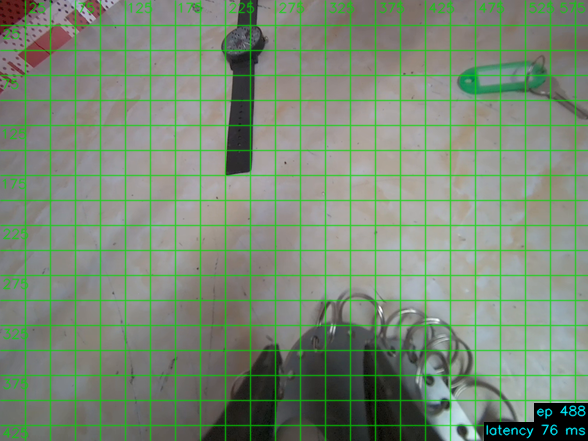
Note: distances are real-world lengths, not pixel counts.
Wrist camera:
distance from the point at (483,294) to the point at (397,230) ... 5 centimetres
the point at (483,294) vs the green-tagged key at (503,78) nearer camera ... The point at (483,294)
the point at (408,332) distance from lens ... 11 centimetres
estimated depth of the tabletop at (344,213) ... 15 centimetres
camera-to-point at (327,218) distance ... 15 centimetres
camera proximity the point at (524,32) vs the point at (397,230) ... The point at (397,230)
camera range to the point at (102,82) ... 29 centimetres
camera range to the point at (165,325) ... 16 centimetres
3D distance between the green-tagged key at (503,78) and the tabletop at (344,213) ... 13 centimetres
